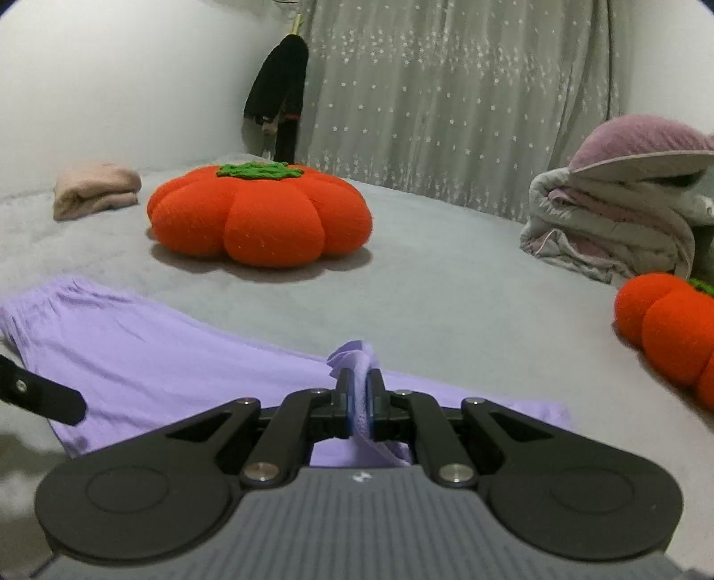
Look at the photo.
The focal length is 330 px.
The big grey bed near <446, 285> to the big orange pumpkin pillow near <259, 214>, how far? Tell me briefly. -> I get 27.3 cm.
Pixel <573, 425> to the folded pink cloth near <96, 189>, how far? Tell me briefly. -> I get 85.7 cm.
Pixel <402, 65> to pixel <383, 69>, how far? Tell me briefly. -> I get 13.9 cm.
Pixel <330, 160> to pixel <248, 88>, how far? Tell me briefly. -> I get 88.4 cm.
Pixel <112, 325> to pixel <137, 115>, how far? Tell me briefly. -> I get 184.7 cm.
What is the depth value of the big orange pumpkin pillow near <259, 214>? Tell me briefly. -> Maybe 37.6 cm.
